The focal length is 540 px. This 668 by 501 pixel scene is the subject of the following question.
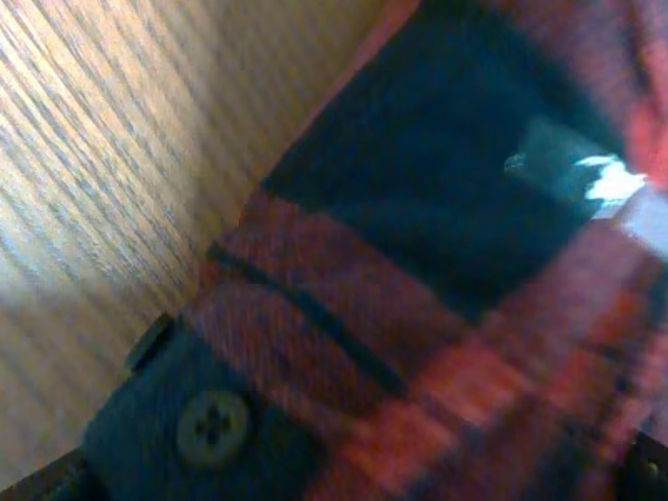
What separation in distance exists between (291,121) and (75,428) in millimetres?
78

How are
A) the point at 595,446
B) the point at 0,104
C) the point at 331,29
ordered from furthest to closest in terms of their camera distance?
1. the point at 331,29
2. the point at 0,104
3. the point at 595,446

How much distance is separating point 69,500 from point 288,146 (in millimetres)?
79

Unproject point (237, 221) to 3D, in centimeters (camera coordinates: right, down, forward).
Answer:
(-2.0, -0.6, 11.8)

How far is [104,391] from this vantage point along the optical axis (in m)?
0.110

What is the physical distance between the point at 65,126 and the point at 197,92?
0.027m

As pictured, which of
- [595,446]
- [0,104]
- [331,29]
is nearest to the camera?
[595,446]

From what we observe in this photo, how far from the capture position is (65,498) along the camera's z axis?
0.252ft

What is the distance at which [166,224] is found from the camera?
0.114 m

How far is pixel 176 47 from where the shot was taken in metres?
0.118

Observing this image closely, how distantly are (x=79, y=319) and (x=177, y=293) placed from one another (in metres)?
0.019

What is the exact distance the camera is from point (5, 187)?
10.5 centimetres

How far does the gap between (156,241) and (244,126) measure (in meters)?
0.031

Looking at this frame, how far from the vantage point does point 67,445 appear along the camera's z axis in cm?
10.8

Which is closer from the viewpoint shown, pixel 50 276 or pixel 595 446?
pixel 595 446

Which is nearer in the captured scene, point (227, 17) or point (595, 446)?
point (595, 446)

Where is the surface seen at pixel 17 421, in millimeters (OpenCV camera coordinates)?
(-61, 33, 106)

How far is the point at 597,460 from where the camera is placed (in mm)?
81

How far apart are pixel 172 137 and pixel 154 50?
1.9cm

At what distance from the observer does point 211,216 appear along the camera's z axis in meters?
0.117

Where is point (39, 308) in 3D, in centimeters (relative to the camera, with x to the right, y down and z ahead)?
(-5.7, 1.1, 10.7)

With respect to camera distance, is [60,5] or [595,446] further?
[60,5]

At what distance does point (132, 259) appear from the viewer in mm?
112
